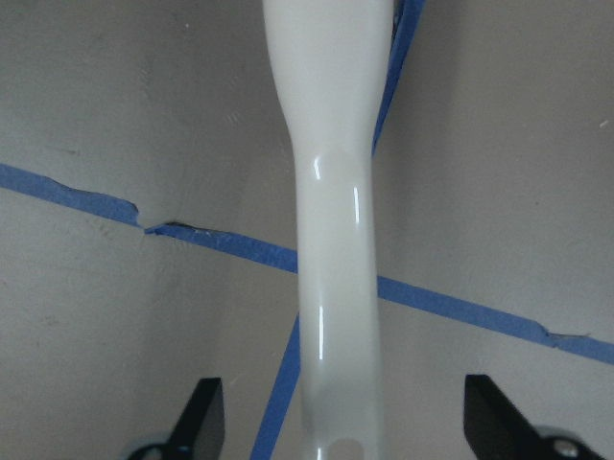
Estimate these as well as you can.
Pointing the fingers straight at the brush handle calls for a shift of 0.2 in left and 4.5 in up.
